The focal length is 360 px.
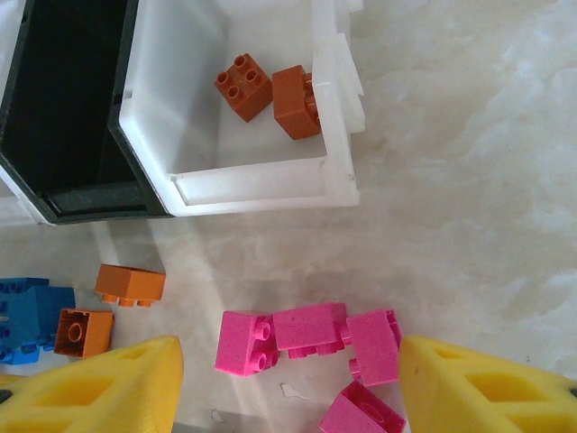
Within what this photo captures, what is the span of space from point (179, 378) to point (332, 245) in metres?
0.135

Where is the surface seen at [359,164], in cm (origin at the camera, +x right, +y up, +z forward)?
(4.3, 3.4, 21.8)

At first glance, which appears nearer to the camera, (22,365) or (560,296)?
(560,296)

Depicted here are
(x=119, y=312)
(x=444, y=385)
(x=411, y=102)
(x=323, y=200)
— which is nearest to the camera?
(x=444, y=385)

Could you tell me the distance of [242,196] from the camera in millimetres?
202

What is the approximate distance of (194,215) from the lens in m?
0.223

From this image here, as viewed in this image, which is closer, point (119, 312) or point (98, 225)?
point (119, 312)

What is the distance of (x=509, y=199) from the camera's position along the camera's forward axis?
0.181 meters

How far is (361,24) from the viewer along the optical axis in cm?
23.9

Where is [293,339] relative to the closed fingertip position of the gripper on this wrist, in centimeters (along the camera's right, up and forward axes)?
(0.2, -2.4, 8.4)

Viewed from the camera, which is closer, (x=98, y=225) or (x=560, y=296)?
(x=560, y=296)

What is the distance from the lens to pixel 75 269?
297 millimetres

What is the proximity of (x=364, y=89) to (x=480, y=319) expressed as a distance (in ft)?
0.493

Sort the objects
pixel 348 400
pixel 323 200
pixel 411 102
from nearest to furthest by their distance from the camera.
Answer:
pixel 348 400 → pixel 323 200 → pixel 411 102

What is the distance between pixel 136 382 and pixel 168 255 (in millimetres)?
203

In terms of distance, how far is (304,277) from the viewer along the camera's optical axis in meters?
0.216

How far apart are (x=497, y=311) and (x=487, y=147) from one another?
0.086 meters

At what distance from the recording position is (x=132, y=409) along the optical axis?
2.57 inches

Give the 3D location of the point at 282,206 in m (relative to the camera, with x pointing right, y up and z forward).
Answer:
(-0.003, 0.008, 0.198)

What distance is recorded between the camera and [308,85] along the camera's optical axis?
0.212m

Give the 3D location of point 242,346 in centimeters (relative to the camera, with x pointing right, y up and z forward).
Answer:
(-2.5, -6.7, 18.7)

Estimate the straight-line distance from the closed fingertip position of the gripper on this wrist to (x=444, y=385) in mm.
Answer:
39

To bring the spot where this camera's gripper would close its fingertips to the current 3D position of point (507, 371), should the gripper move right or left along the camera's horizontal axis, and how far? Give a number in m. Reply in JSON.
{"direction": "right", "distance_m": 0.043}

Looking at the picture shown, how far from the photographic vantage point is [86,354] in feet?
0.796

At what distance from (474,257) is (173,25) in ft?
0.739

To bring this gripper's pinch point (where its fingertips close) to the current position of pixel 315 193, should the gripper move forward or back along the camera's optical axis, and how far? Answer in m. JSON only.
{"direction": "forward", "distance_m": 0.094}

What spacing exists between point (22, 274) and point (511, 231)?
0.388 meters
